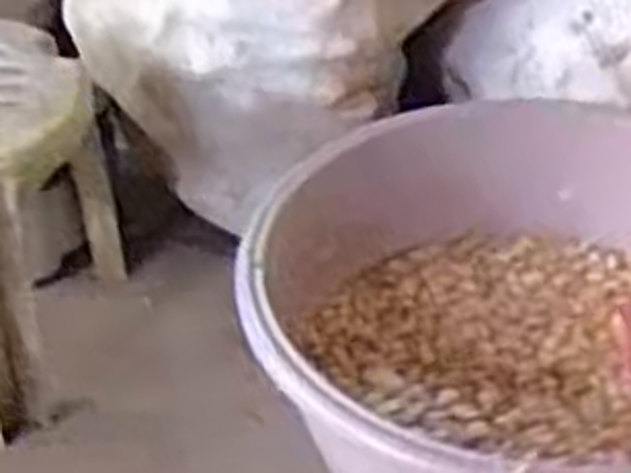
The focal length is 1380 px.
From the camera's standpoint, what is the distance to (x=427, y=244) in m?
1.492

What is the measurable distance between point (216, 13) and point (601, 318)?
1.671 feet

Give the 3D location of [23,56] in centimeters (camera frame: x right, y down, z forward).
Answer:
(-27.2, -17.0, 132.3)

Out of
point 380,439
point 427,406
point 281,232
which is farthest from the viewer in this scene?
point 281,232

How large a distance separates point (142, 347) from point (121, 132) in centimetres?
23.4

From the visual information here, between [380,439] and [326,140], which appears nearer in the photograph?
[380,439]

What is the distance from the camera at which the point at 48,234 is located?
1.436m

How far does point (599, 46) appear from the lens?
58.68 inches

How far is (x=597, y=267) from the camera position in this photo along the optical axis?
4.906 ft

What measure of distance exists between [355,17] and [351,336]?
0.326 meters

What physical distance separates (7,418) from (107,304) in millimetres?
155

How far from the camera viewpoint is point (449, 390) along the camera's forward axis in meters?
1.340

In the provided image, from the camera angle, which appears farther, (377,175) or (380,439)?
(377,175)

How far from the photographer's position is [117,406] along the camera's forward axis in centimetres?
140.5

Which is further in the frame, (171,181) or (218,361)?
(171,181)

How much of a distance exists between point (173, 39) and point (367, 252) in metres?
0.306

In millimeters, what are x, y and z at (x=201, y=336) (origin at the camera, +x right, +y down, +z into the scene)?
(-111, 99, 1387)

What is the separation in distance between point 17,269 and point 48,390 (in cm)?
13.4

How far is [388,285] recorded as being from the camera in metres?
1.460

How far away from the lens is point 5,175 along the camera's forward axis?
1.228 meters

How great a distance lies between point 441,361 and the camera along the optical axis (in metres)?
1.353

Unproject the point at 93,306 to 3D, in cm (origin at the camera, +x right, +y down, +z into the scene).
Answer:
(-22.7, 7.1, 145.6)

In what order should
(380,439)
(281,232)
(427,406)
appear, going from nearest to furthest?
(380,439), (427,406), (281,232)
